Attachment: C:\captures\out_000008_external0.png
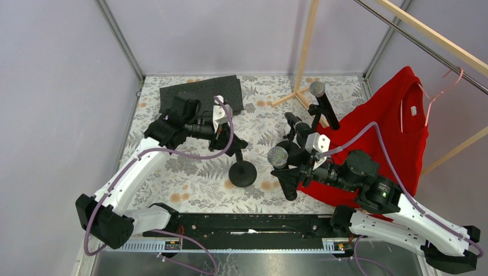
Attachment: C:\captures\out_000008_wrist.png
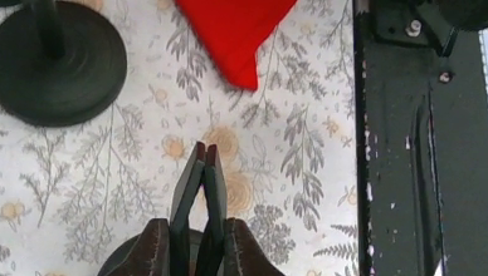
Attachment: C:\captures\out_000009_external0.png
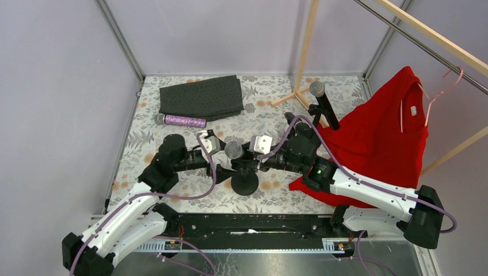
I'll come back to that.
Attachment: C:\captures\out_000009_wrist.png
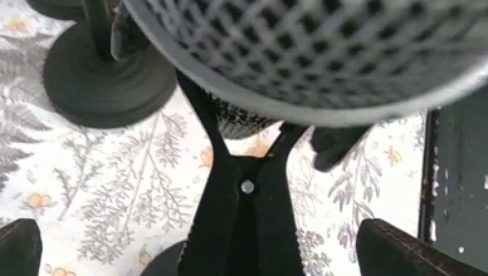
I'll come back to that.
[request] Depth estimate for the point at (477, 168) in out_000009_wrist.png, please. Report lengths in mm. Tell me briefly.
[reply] 409 millimeters or so.
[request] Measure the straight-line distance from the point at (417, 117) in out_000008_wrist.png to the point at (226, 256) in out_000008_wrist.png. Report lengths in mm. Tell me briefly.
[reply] Looks like 400 millimeters.
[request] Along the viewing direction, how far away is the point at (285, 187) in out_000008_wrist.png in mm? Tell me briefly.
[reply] Around 437 millimeters.
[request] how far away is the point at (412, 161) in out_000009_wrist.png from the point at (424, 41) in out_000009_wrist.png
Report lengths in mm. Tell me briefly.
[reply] Approximately 340 millimeters.
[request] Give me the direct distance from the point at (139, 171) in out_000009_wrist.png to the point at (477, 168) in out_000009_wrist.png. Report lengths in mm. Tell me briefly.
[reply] Around 251 millimeters.
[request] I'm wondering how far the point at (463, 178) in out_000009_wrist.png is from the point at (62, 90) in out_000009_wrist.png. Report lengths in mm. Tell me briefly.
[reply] roughly 311 millimeters
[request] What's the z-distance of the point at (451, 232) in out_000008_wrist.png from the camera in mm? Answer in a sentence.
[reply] That's 448 millimeters.
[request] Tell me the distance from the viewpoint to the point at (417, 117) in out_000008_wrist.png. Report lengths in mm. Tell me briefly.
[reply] Maybe 485 millimeters.
